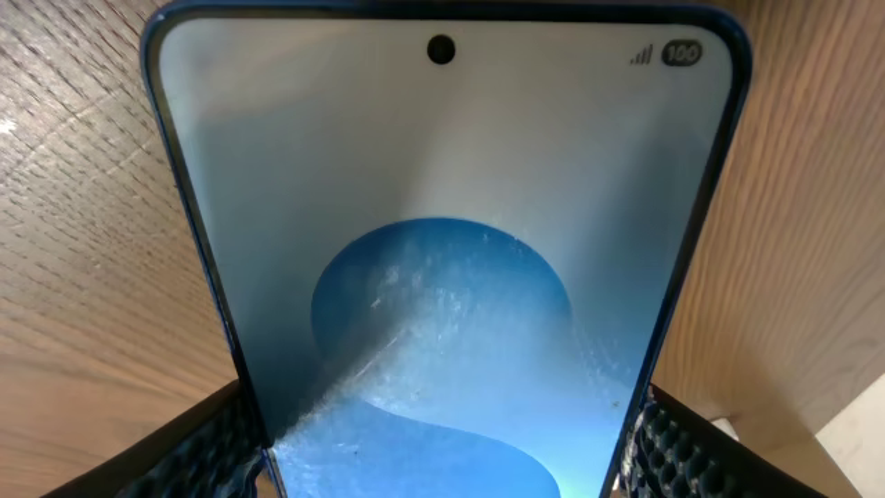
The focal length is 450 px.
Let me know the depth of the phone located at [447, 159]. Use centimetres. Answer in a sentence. In camera coordinates, the phone has a depth of 6.3 cm.
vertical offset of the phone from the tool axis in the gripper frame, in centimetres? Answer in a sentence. On the wrist cam picture, the phone is away from where the fingers aim, vertically, by 5.6 cm up.
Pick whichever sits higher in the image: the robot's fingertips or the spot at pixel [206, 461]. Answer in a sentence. In the image, the robot's fingertips appear higher than the spot at pixel [206, 461].
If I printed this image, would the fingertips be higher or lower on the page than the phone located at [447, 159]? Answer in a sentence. The fingertips are lower in the image.
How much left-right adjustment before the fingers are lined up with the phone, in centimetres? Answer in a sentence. Measured sideways from the fingers, the position of the phone is 0.1 cm right.
